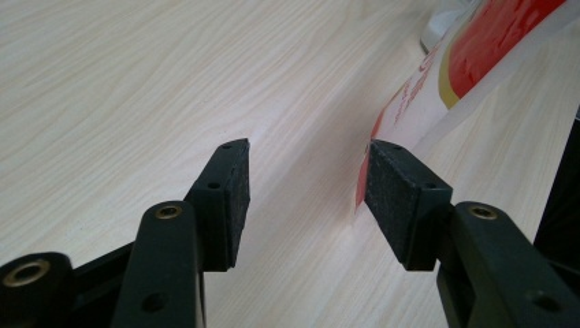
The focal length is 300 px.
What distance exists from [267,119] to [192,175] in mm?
82

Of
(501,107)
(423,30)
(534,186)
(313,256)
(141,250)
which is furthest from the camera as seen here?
(423,30)

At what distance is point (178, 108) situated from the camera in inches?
10.46

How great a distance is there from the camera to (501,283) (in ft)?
0.17

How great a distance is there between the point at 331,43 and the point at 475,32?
0.23 metres

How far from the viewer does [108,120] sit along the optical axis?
25.4 cm

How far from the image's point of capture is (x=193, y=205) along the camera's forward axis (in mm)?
79

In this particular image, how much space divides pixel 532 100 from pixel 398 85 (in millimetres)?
142

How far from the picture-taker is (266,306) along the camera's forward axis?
197mm

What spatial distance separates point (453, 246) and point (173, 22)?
0.34m

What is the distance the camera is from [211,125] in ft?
0.85

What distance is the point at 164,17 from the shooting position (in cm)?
32.2

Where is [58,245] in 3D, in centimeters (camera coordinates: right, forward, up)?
(-16.1, 20.4, -5.6)

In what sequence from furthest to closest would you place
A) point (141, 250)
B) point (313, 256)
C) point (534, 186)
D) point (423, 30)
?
point (423, 30), point (534, 186), point (313, 256), point (141, 250)

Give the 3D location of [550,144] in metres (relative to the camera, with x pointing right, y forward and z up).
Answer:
(0.248, 0.280, 0.019)

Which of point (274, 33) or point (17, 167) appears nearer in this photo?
point (17, 167)

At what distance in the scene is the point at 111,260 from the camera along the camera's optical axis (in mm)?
69

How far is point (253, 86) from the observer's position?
28.5cm

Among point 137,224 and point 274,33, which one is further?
point 274,33

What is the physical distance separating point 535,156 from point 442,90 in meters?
0.23

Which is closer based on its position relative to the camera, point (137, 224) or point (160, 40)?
point (137, 224)

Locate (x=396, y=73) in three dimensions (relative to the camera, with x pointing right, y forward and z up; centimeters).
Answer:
(11.0, 30.8, 9.5)

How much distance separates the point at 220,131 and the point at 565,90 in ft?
1.19
